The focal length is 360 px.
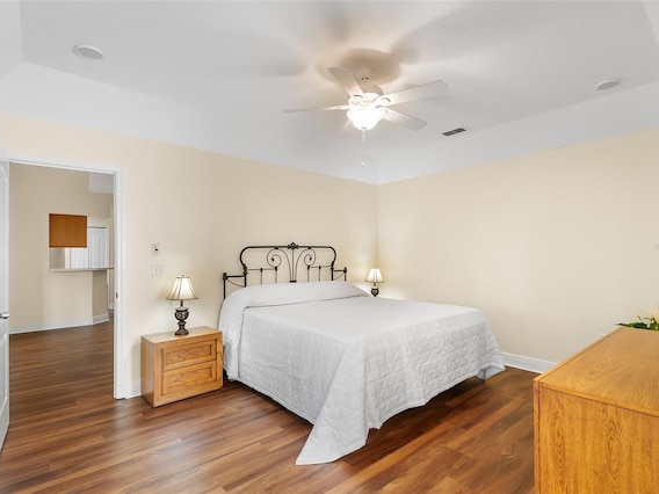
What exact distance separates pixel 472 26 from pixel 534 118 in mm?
1932

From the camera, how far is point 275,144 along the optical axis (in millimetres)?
4234

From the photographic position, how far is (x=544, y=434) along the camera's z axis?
1.19 metres

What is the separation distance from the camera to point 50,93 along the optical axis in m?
2.78

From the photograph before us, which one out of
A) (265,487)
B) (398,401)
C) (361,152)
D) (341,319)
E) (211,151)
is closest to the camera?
(265,487)

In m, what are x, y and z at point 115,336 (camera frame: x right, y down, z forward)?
(-1.95, 0.82, 3.25)

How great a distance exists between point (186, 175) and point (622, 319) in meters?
4.41

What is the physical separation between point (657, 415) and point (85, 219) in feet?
25.4

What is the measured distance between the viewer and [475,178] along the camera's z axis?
4434 millimetres

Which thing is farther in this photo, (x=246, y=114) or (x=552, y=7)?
(x=246, y=114)

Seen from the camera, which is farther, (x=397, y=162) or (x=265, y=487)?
(x=397, y=162)

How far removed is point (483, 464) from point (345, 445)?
0.85 metres

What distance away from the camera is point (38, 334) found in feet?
18.3

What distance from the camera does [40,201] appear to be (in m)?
5.92

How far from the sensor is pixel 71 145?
9.79 ft

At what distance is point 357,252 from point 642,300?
318cm

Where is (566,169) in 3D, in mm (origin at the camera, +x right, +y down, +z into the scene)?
(2429, -790, 3726)

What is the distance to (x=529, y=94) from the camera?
3212mm

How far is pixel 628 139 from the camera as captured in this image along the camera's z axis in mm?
3363

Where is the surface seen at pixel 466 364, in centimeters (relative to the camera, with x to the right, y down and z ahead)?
(121, 104, 320)

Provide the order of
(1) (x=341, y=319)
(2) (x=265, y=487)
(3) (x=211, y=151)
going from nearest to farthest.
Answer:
(2) (x=265, y=487)
(1) (x=341, y=319)
(3) (x=211, y=151)

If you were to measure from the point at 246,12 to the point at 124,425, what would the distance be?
9.72 feet

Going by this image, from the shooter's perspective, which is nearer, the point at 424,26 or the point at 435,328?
the point at 424,26
